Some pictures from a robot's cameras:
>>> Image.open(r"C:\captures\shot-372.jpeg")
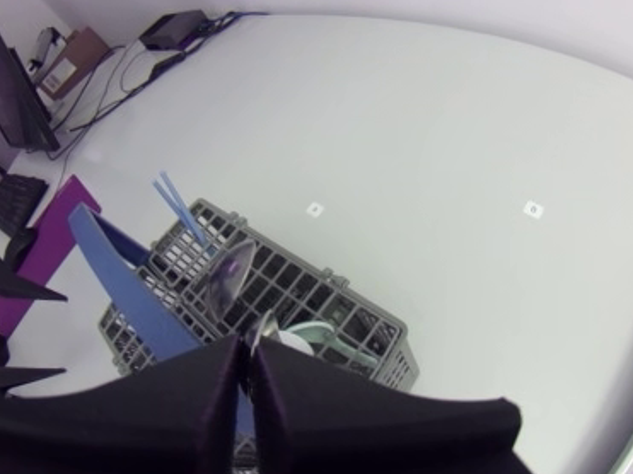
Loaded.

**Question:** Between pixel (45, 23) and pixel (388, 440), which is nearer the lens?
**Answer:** pixel (388, 440)

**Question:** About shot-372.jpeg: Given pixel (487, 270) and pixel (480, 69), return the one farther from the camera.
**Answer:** pixel (480, 69)

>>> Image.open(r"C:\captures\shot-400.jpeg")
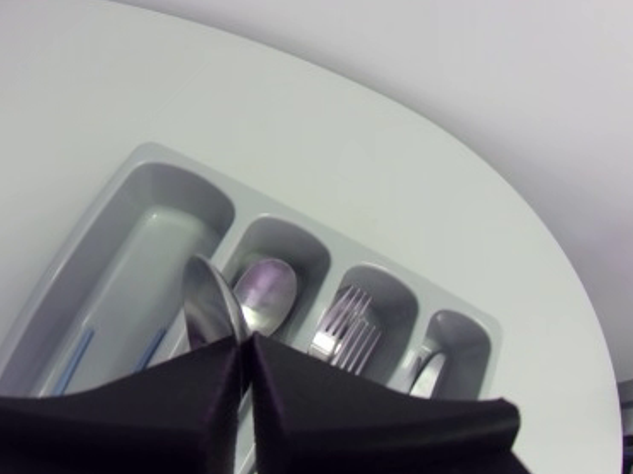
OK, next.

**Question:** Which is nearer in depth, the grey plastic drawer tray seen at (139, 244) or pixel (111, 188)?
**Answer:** pixel (111, 188)

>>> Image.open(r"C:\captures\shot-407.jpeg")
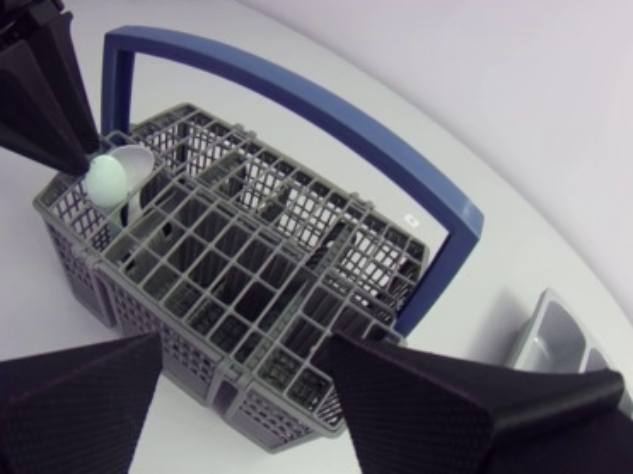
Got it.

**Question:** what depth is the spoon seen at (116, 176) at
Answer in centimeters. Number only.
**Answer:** 18.1

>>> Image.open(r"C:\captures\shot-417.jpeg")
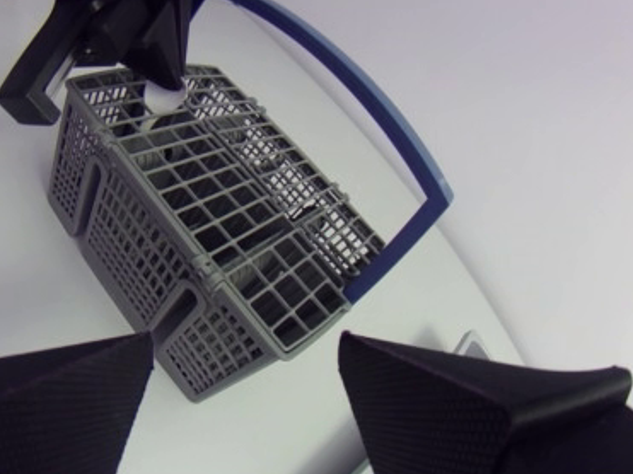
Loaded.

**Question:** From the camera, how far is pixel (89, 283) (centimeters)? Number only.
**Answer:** 25.3

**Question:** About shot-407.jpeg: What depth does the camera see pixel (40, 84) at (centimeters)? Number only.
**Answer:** 12.6

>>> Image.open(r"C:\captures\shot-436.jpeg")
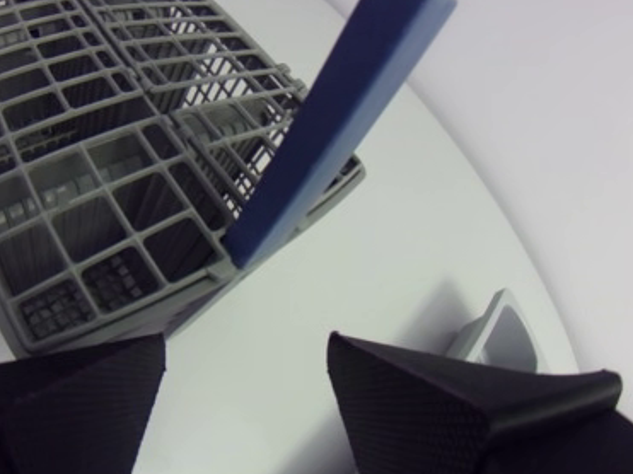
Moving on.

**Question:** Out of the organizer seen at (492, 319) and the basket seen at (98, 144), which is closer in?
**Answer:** basket

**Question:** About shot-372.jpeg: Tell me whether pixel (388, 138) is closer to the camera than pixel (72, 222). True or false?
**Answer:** false

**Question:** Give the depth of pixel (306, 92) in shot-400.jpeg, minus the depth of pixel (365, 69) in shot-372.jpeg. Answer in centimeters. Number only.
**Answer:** -15.4

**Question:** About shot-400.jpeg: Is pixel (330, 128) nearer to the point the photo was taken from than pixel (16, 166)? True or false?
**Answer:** false

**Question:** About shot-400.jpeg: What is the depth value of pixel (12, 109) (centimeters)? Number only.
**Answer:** 28.0

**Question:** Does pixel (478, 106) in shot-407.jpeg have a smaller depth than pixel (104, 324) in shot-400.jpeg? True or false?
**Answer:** false

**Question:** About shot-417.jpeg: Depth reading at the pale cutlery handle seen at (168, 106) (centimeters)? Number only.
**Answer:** 23.0

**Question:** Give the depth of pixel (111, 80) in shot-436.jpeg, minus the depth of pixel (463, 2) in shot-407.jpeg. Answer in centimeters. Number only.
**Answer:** -40.5

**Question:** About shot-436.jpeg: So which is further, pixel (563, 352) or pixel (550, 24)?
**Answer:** pixel (563, 352)

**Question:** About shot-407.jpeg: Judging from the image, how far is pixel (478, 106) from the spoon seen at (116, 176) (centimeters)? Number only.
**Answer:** 59.9

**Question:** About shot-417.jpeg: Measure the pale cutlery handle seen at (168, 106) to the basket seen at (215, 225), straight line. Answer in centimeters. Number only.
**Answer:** 9.5

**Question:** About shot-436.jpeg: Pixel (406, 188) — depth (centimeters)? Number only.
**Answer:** 41.0

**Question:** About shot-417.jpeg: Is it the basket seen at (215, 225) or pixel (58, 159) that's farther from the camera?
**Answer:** pixel (58, 159)

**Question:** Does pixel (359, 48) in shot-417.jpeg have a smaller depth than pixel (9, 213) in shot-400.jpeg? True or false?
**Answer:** false

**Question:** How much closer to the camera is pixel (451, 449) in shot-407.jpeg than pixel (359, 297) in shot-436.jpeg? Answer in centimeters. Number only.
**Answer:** 24.3

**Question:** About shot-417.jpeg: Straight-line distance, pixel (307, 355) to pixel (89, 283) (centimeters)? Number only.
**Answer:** 20.1

